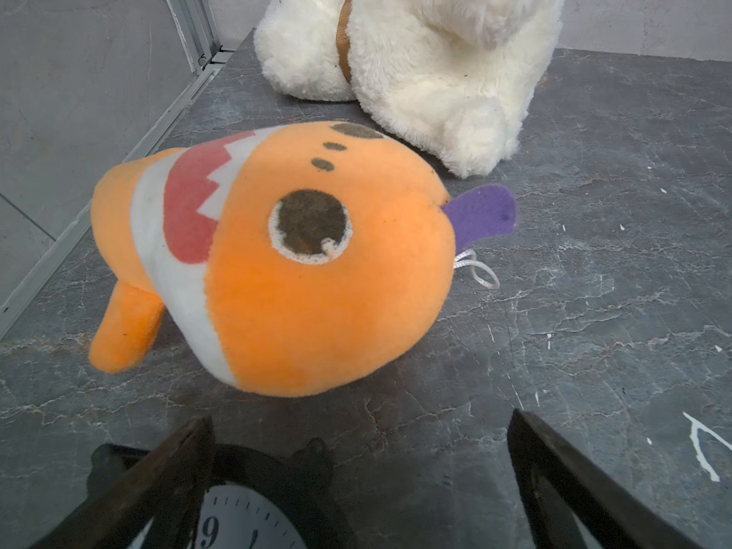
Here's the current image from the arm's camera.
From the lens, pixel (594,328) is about 16.9cm away.
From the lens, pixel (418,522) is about 12.6cm away.
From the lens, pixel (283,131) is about 11.3cm away.
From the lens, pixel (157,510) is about 7.3cm away.
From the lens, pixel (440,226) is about 10.3cm away.
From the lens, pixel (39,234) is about 23.8cm away.
